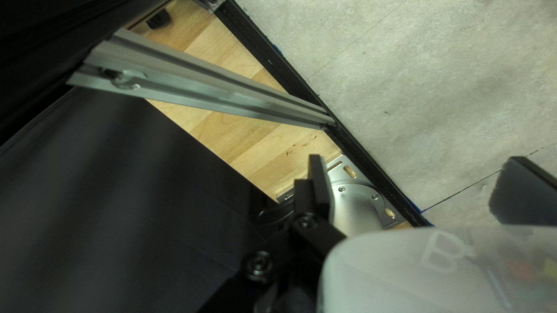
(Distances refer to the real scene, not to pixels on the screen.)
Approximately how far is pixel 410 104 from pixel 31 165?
1.491ft

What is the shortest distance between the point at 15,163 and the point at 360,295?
0.416 meters

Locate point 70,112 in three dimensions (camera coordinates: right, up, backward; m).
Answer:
(-0.289, 0.062, -0.430)

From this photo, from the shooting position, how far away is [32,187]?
341mm

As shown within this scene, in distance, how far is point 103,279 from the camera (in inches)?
13.88

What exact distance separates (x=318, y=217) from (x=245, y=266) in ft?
0.099

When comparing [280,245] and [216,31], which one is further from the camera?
[216,31]

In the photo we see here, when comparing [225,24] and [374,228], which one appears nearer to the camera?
[225,24]

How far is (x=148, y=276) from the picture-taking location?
0.400 metres

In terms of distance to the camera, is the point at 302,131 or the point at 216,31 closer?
the point at 216,31

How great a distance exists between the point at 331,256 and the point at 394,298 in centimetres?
1.8

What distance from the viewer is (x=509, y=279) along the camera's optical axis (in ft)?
0.221

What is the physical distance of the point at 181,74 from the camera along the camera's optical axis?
14.8 cm

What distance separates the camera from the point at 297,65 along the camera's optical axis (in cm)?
35.4

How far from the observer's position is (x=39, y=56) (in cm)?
9.8

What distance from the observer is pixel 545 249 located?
75mm

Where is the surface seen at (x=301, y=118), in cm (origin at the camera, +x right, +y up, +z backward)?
(2.2, 3.8, -30.1)

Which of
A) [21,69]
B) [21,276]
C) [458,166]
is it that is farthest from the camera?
[458,166]

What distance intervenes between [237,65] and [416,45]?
0.662ft

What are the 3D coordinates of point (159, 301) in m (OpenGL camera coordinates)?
(-0.152, -0.185, -0.397)

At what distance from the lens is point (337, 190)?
0.463 meters

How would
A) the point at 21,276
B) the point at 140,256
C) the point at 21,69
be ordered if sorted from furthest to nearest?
the point at 140,256 > the point at 21,276 > the point at 21,69

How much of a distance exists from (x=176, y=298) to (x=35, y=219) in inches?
7.71
